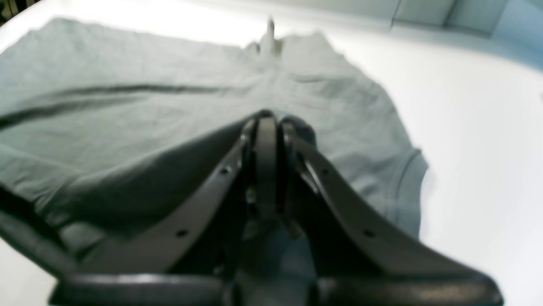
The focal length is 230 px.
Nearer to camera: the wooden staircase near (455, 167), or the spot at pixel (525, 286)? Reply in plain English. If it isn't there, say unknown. unknown
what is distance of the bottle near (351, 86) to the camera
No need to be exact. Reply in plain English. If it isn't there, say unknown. unknown
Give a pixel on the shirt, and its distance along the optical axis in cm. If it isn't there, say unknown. (127, 106), 29 centimeters
